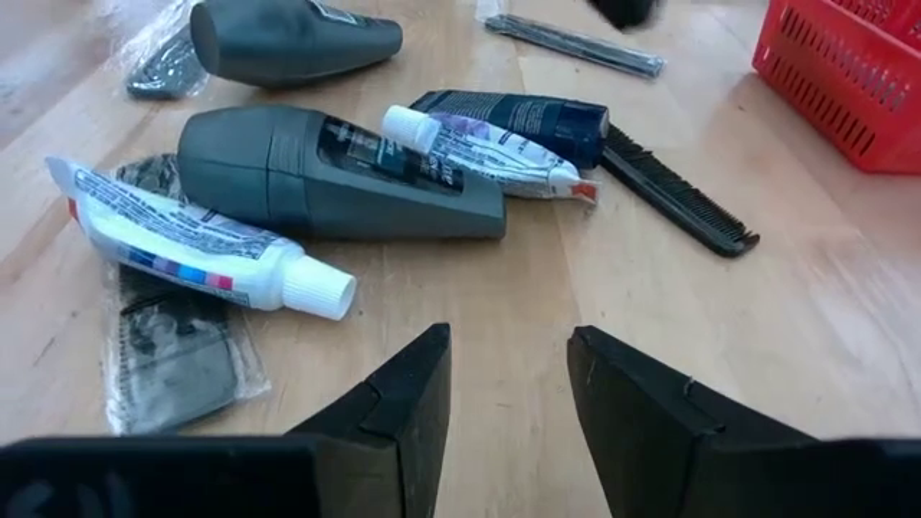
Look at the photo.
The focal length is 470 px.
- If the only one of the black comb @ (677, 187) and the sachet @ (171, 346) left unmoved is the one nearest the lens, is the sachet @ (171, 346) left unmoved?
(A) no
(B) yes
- B
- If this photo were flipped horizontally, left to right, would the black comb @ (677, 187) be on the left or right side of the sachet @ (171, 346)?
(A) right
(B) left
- B
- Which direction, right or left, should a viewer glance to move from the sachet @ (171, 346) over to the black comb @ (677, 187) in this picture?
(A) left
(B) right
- B
